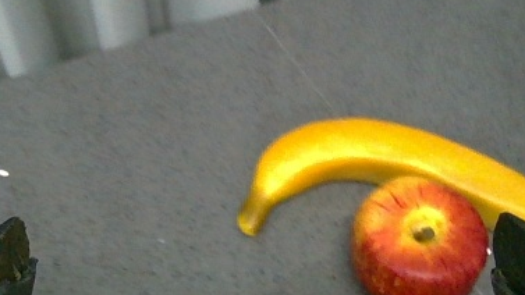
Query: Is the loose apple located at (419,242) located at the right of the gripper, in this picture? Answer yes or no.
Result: Yes.
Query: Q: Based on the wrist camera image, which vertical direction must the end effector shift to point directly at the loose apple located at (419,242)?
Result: Down.
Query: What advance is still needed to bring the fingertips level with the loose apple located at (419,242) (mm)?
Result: 130 mm.
